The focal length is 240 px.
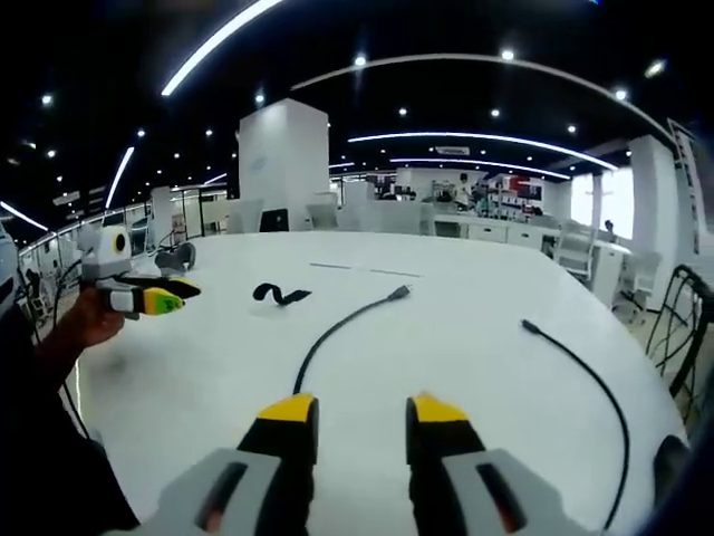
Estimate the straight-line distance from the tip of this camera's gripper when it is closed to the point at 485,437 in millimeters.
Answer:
108

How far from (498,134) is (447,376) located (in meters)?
5.440

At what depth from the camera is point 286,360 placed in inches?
9.56

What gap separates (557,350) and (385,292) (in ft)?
1.001

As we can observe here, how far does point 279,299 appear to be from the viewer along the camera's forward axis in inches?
14.57

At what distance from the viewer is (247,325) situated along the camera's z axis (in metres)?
0.314

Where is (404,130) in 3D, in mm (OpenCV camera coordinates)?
(979, -3323, 4270)

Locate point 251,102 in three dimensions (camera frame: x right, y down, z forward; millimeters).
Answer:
(-1540, -2590, 2361)

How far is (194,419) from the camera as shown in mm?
146

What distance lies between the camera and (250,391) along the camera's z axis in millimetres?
192

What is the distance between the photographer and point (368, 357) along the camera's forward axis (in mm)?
247

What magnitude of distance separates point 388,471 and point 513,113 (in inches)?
187.54

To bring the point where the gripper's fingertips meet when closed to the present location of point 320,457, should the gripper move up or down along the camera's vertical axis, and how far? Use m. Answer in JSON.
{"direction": "down", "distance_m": 0.068}

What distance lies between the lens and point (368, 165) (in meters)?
5.209

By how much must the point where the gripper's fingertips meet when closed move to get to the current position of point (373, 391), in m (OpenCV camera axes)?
(0.001, 0.043, 0.071)

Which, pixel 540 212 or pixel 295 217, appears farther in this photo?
pixel 540 212

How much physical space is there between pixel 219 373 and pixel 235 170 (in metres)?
3.833

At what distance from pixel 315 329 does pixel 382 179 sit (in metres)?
5.489

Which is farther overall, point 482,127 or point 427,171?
point 427,171

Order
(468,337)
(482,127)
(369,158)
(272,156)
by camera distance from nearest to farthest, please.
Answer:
(468,337)
(272,156)
(482,127)
(369,158)

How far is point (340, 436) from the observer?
0.152m

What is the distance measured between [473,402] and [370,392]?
9.4 centimetres

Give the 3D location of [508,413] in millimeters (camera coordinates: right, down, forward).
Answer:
(128, 112, 150)

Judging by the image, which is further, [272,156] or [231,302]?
[272,156]

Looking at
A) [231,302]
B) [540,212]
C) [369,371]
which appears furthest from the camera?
[540,212]

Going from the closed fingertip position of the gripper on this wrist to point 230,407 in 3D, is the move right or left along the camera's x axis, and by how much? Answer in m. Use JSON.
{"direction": "left", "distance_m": 0.128}

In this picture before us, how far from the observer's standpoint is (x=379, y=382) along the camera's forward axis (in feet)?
0.688
